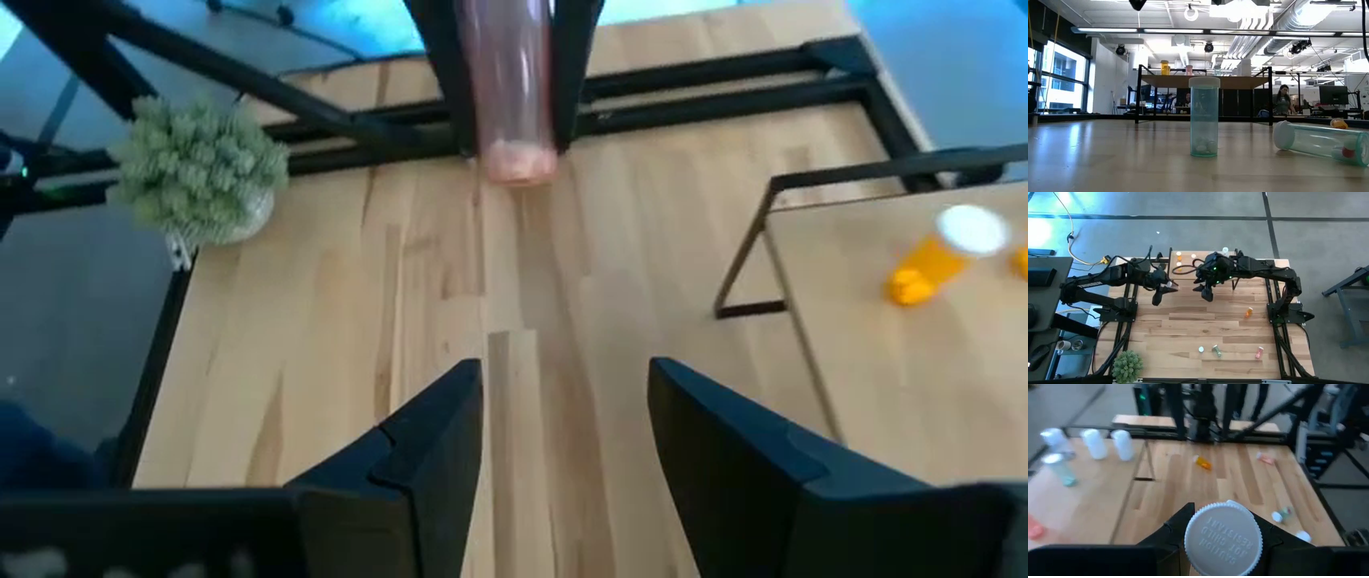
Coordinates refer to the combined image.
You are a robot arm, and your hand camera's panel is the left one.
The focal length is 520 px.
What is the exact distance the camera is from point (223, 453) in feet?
1.455

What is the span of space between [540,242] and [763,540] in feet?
1.476

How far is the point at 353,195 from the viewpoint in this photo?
1.848ft

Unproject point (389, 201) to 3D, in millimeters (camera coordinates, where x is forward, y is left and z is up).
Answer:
(553, 143, 94)

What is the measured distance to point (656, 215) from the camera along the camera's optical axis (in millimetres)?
505

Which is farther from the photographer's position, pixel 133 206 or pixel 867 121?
pixel 867 121

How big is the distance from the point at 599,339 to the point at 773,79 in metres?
0.357

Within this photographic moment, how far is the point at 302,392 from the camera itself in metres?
0.462

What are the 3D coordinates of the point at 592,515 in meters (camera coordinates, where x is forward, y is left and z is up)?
(0.386, -0.051, -0.168)

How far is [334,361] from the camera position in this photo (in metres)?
0.473

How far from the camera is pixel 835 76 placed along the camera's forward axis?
542 millimetres

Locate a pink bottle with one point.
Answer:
(514, 89)

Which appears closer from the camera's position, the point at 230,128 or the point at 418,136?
the point at 230,128

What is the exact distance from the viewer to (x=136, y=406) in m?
0.473

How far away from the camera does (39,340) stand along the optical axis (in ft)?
4.705

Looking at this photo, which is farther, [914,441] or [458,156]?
[458,156]

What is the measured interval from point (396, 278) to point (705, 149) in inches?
13.40

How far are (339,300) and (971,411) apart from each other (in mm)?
473
